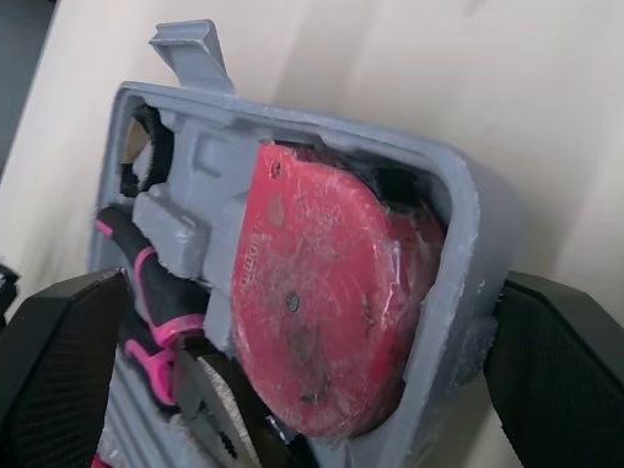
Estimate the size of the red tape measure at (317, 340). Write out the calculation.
Real span ≈ 5.2 cm
Endpoints: (297, 431), (355, 177)
Span in pixels = √((355 - 297)² + (431 - 177)²) = 261 px
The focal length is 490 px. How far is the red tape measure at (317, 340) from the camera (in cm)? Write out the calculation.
Depth = focal length × real span / span in pixels = 490 × 5.2 / 261 = 9.8 cm
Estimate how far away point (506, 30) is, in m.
0.11
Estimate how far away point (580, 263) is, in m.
0.08
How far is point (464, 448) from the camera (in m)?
0.09
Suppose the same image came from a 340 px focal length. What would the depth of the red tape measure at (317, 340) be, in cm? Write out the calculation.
Depth = focal length × real span / span in pixels = 340 × 5.2 / 261 = 6.8 cm
